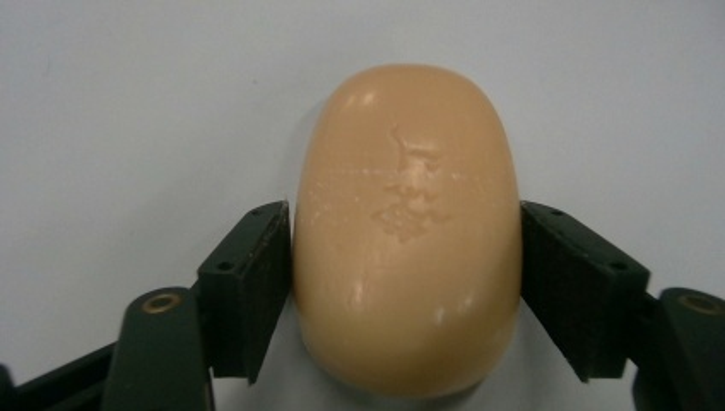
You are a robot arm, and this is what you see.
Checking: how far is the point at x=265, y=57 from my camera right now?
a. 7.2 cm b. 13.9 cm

b

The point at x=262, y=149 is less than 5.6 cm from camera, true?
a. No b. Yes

a

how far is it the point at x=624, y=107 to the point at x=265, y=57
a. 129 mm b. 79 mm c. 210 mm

a

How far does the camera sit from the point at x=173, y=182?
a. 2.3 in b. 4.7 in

b

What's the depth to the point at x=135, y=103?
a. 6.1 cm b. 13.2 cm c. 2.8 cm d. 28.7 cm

b

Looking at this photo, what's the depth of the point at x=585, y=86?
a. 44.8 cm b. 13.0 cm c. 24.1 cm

b

